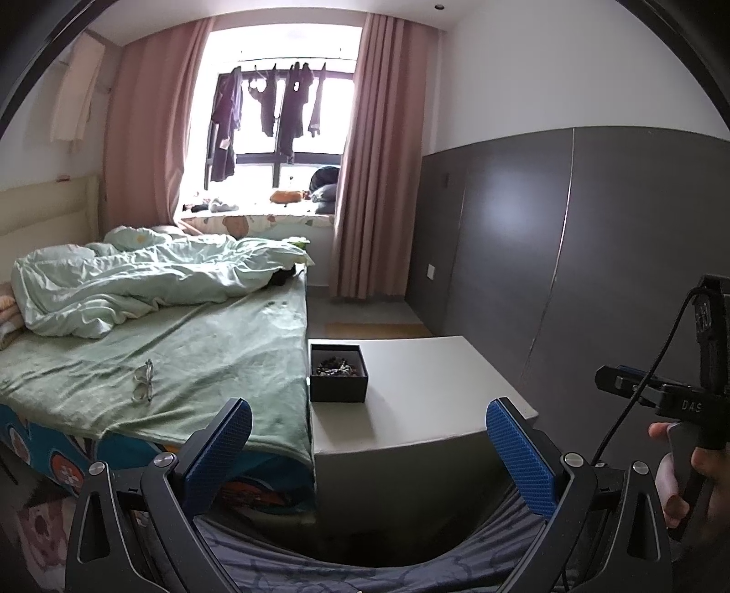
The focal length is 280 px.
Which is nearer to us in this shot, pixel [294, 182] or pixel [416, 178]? I'd say pixel [416, 178].
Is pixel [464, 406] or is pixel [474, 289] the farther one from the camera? I think pixel [474, 289].
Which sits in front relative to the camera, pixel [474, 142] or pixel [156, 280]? Pixel [156, 280].
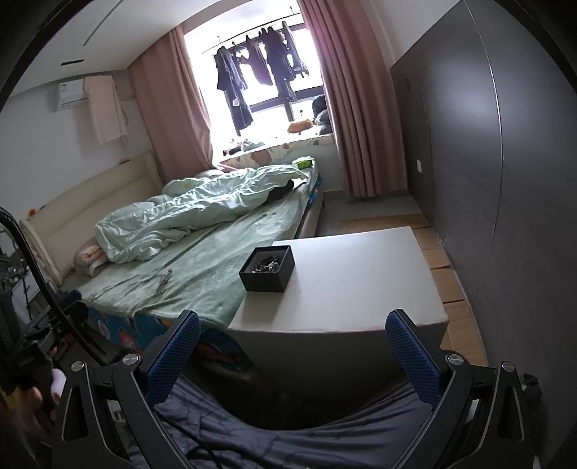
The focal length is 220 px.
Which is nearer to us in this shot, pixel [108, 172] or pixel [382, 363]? I'd say pixel [382, 363].
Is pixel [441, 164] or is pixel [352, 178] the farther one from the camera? I think pixel [352, 178].
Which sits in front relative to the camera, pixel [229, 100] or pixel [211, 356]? Pixel [211, 356].
